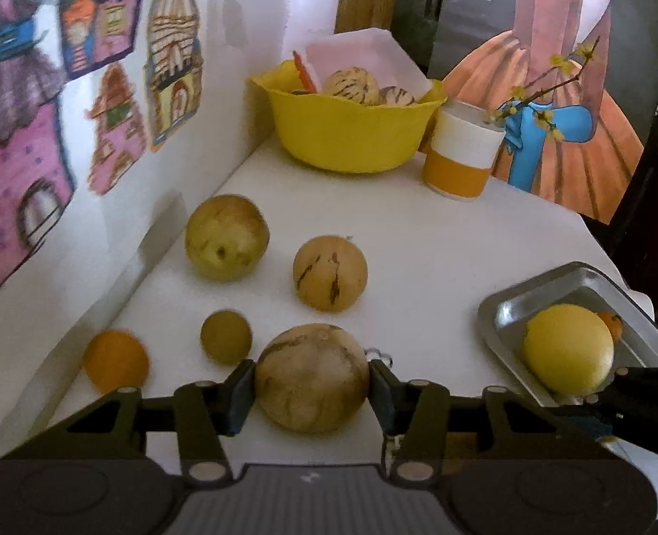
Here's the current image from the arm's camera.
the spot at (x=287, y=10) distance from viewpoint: 385 millimeters
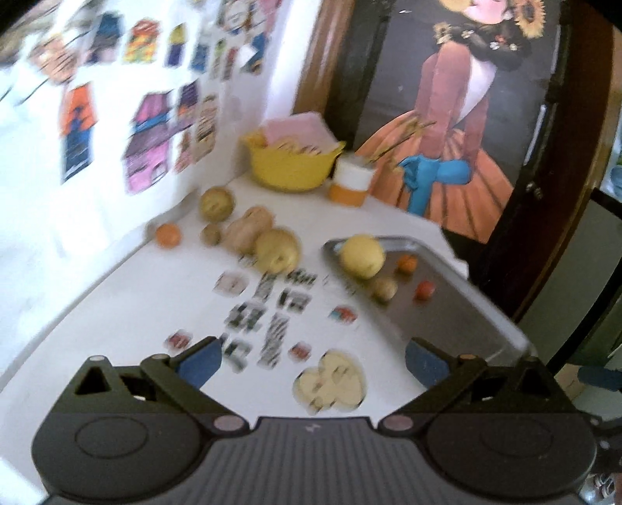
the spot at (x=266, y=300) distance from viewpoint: 299 millimeters
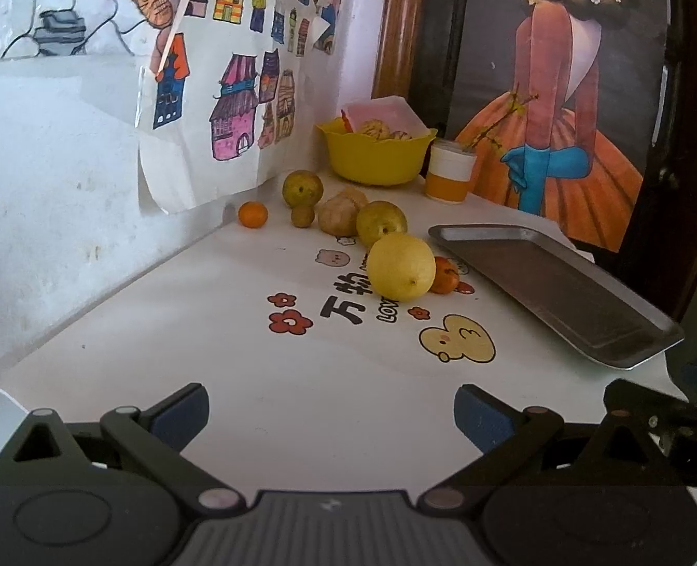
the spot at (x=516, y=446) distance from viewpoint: 74 millimeters
